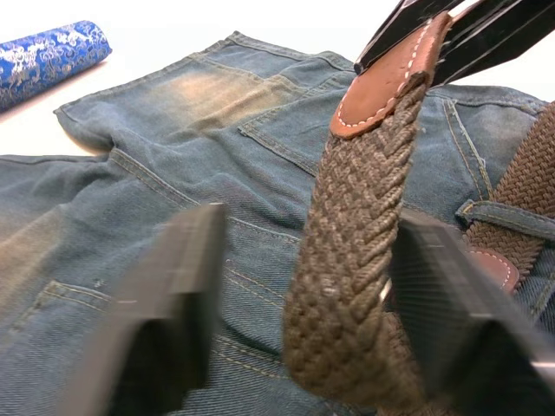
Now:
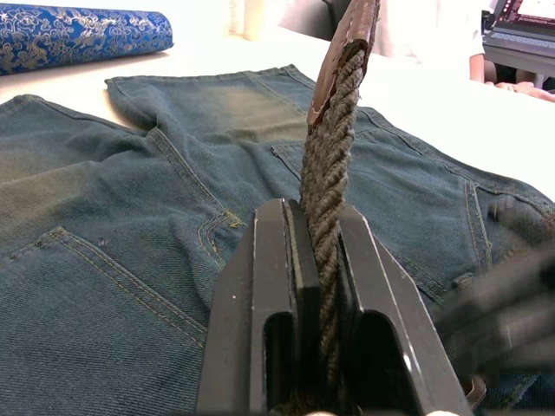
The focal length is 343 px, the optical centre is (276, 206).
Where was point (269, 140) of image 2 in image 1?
[234, 122]
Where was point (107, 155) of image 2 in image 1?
[76, 192]
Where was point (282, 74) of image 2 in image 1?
[228, 44]
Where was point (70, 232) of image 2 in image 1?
[64, 283]
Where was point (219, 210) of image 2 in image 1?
hidden
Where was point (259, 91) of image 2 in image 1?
[210, 71]
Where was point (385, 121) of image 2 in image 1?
[346, 61]
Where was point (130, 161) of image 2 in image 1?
[100, 192]
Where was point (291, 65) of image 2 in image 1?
[236, 32]
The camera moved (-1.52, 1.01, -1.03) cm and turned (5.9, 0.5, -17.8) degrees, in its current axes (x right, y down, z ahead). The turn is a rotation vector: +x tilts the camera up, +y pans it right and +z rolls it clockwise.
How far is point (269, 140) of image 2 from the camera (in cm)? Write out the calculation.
In image 1: (234, 122)
Lens distortion: small
Without the rotation = (234, 122) rotated by (-5.9, -0.5, 17.8) degrees = (254, 149)
Disparity in x = 254 - 269 = -15 px
Pixels from centre = 254 - 276 = -22 px
Depth = (focal length × move right - pixels from centre × move ahead) / disparity = (343 × (-1.52) - (-22) × (-1.03)) / (-15) = (-521.36 - 22.66) / (-15) = -544.02 / (-15) = 36.3 cm
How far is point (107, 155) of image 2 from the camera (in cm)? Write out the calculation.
In image 1: (76, 192)
Lens distortion: small
Without the rotation = (76, 192) rotated by (-5.9, -0.5, 17.8) degrees = (82, 166)
Disparity in x = 82 - 107 = -25 px
Pixels from centre = 82 - 276 = -194 px
Depth = (focal length × move right - pixels from centre × move ahead) / disparity = (343 × (-1.52) - (-194) × (-1.03)) / (-25) = (-521.36 - 199.82) / (-25) = -721.18 / (-25) = 28.8 cm
